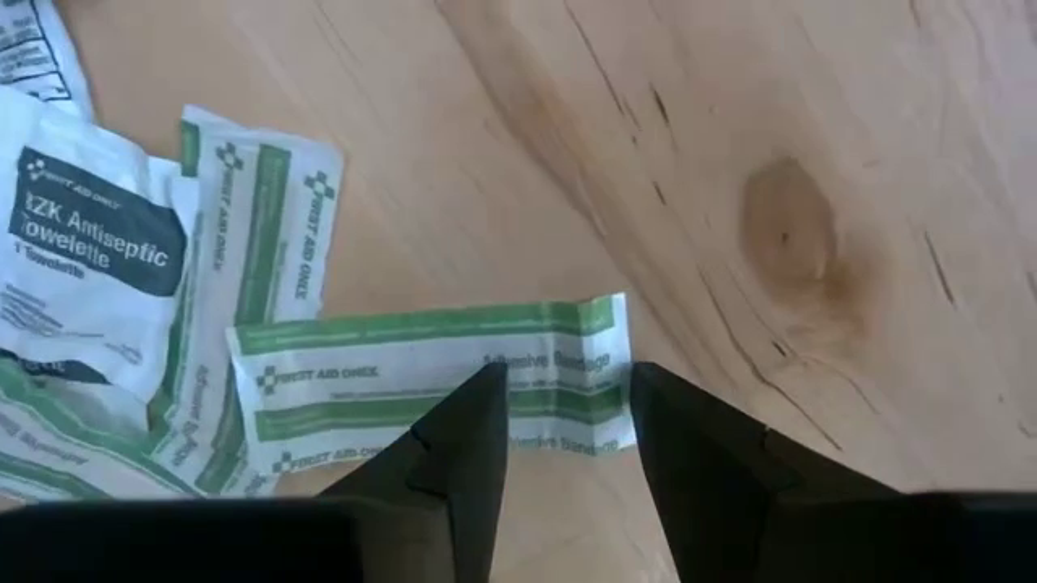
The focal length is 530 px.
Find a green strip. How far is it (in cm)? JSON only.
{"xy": [585, 318], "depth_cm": 10.6}
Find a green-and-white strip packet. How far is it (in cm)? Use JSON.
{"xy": [344, 378], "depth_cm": 11.5}
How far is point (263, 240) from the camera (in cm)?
10.9
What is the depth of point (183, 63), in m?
0.102
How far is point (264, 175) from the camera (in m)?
0.106
